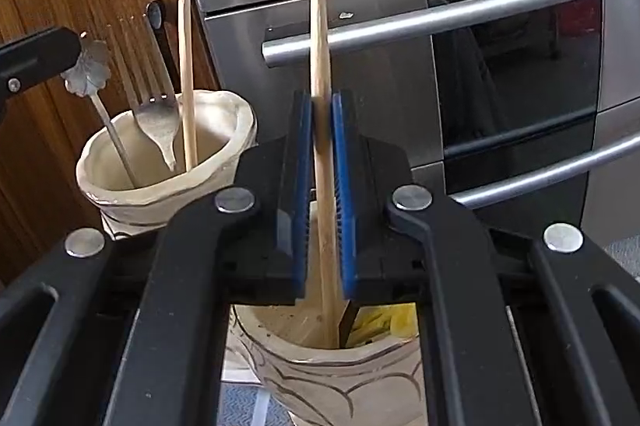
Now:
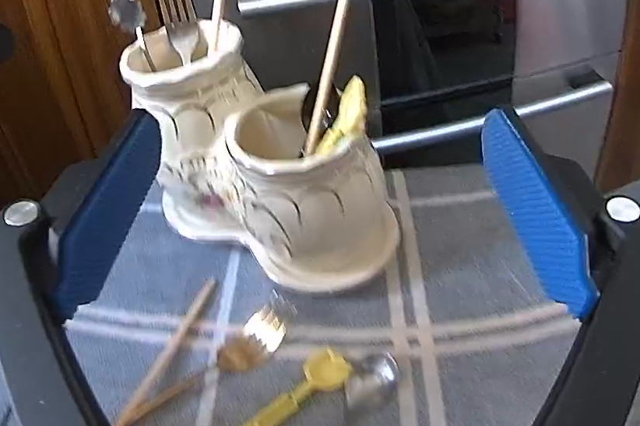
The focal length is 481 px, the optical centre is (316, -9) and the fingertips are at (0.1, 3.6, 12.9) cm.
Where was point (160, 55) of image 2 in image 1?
[131, 146]
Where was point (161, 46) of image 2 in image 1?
[131, 134]
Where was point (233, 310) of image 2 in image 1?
out of view
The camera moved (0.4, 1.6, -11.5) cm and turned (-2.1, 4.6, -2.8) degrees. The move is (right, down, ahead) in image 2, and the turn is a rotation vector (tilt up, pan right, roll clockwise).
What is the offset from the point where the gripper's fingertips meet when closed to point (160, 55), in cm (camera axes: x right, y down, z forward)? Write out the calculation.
Same point in image 1: (131, 146)
Lens distortion: large, but it mostly cancels out here
With the camera's turn undone = (131, 146) rotated by (2.1, -4.6, 2.8) degrees = (80, 122)
Parallax in x = 80 - 160 = -80 px
Pixels from centre = 80 - 316 = -236 px
Depth = (focal length * move right - pixels from centre * move ahead) / parallax = (481 * 0.4 - (-236) * (-11.5)) / (-80) = (192.4 - 2714) / (-80) = -2521.6 / (-80) = 31.5 cm
Right of the camera ~ -10.8 cm
Down from the camera ~ 4.4 cm
Offset = (right, down, depth) - fingertips = (-10.8, 4.4, 31.5) - (0.1, 3.6, 12.9) = (-10.9, 0.8, 18.6) cm
If I closed now, would that point be between the fingertips? no
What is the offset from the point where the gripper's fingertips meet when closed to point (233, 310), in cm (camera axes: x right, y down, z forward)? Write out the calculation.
Same point in image 1: out of view, so can't triangulate
Depth ~ 26.1 cm
Right of the camera ~ -5.5 cm
Down from the camera ~ 21.0 cm
Offset = (right, down, depth) - fingertips = (-5.5, 21.0, 26.1) - (0.1, 3.6, 12.9) = (-5.6, 17.4, 13.2) cm
If I closed now, would that point be between the fingertips? no
